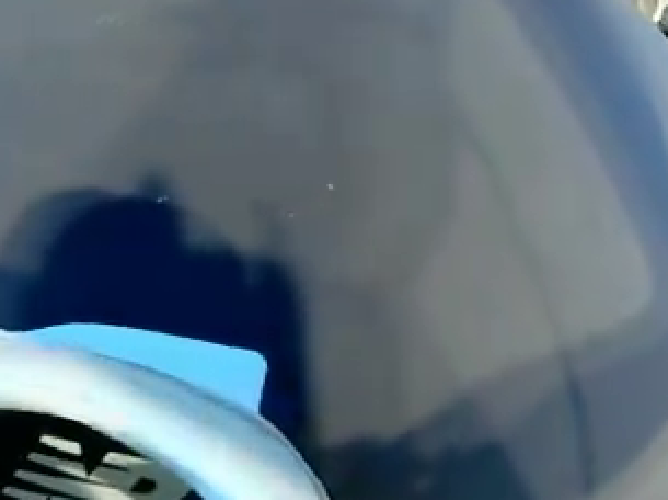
**Question:** Need depth of the spot at [430, 158] from the camera. A rough figure will do.
**Answer:** About 8 in.

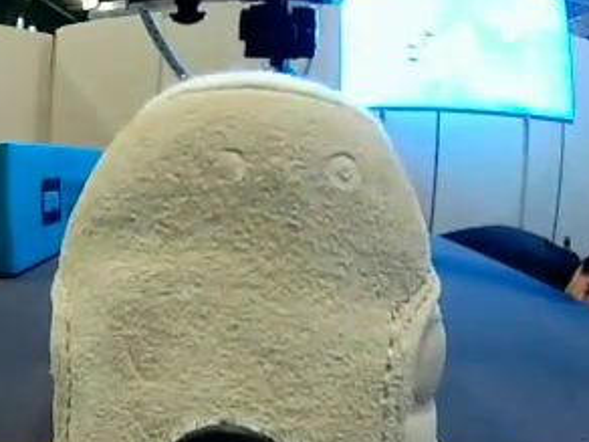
**Question:** Need depth of the spot at [442, 150] from the camera. A rough figure will do.
**Answer:** About 86 in.

